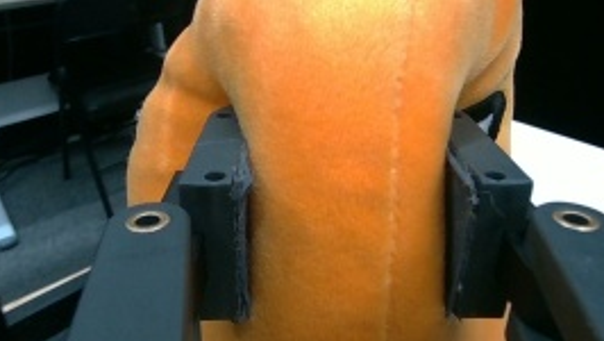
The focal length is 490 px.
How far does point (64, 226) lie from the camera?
1.634 metres

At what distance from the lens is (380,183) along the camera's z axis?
82mm

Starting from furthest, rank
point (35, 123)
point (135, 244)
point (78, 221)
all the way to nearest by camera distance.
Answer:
point (35, 123) > point (78, 221) > point (135, 244)

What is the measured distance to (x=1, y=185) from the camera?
6.112ft

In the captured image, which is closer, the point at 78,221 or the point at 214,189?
the point at 214,189

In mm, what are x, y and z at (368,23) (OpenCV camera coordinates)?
(11, -24, 79)

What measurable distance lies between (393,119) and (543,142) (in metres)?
0.305

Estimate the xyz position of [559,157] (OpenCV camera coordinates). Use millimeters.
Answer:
(178, -9, 338)

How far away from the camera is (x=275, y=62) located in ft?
0.271

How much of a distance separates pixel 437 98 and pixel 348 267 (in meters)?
0.032

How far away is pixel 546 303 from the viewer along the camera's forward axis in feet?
0.234

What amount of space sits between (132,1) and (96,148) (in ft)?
2.676

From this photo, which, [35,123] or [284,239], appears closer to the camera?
[284,239]

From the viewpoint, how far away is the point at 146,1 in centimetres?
149.9

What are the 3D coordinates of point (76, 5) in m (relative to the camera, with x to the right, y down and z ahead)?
(-0.601, -0.438, 1.304)

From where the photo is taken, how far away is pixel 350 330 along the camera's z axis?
0.279ft

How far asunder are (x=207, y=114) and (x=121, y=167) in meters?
1.952

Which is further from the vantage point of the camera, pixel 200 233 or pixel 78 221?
pixel 78 221

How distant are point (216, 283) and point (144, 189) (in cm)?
5.1

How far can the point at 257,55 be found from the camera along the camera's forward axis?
0.275 ft

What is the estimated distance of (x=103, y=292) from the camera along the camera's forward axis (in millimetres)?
61

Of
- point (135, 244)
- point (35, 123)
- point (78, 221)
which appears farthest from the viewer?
point (35, 123)

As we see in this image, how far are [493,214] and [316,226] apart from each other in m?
0.029
